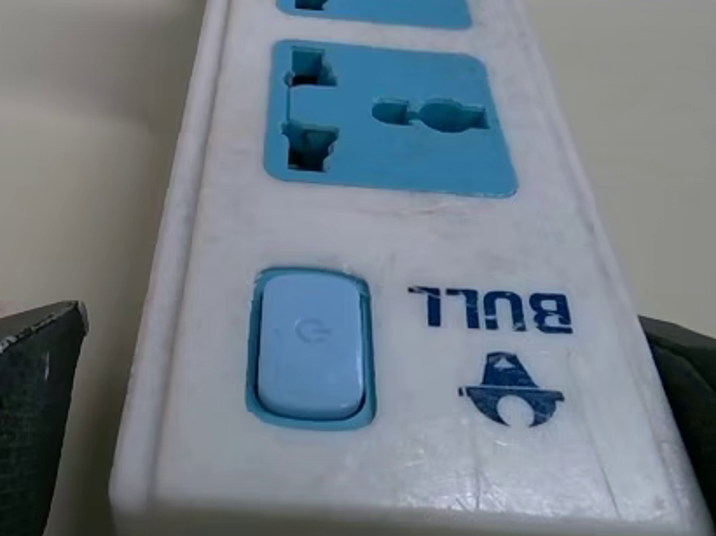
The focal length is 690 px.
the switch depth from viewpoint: 7.1cm
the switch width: 1.3cm
